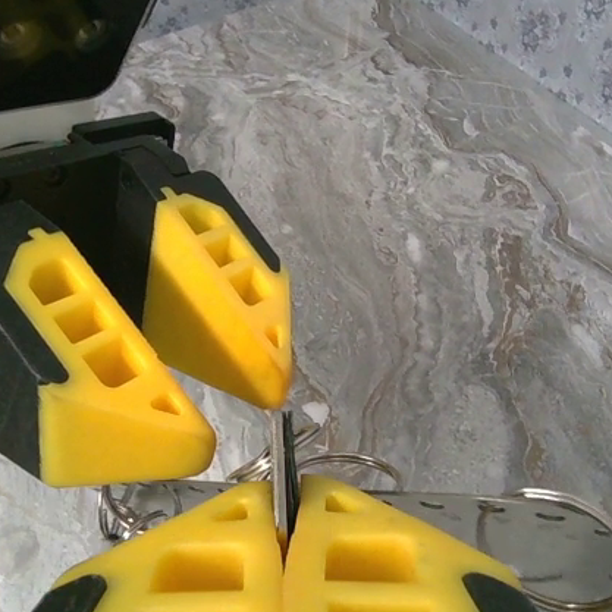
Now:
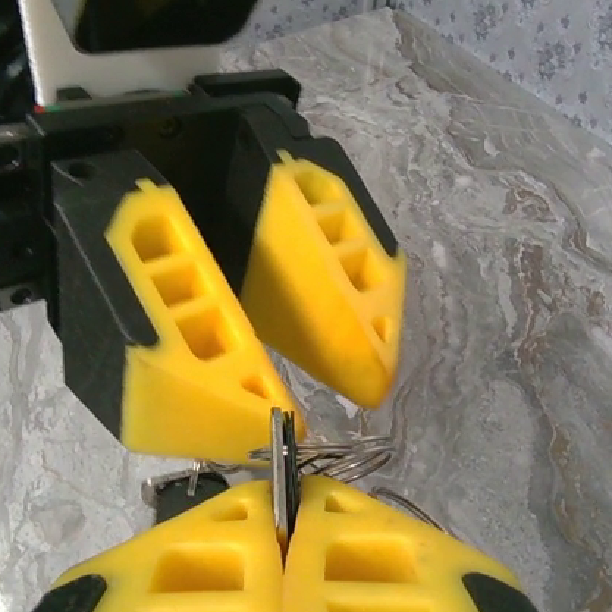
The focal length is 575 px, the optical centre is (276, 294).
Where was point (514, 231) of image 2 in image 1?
[493, 220]
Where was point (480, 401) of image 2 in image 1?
[453, 408]
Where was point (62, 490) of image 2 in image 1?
[15, 516]
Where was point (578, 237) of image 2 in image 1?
[560, 225]
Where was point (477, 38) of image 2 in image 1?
[458, 6]
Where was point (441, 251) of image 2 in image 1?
[415, 244]
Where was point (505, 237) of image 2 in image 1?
[483, 227]
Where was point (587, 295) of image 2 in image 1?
[568, 290]
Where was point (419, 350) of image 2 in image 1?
[390, 353]
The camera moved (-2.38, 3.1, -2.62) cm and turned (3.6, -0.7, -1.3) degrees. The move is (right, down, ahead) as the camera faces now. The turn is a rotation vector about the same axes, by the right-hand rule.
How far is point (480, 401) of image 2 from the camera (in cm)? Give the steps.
Same point in image 1: (453, 408)
Lens distortion: small
Without the rotation = (453, 408) rotated by (-3.6, 0.7, 1.3) degrees = (460, 451)
Disparity in y = 451 − 401 = 50 px
Pixels from centre = 451 − 294 = 157 px
Depth = (focal length × move down − pixels from centre × move ahead) ÷ disparity = (575 × 3.1 − 157 × (-2.62)) ÷ 50 = (1782.5 − (-411.34)) ÷ 50 = 2193.84 ÷ 50 = 43.9 cm
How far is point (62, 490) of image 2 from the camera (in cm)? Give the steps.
Same point in image 1: (15, 516)
Lens distortion: small
Without the rotation = (15, 516) rotated by (-3.6, 0.7, 1.3) degrees = (11, 551)
Disparity in y = 551 − 490 = 61 px
Pixels from centre = 551 − 294 = 257 px
Depth = (focal length × move down − pixels from centre × move ahead) ÷ disparity = (575 × 3.1 − 257 × (-2.62)) ÷ 61 = (1782.5 − (-673.34)) ÷ 61 = 2455.84 ÷ 61 = 40.3 cm
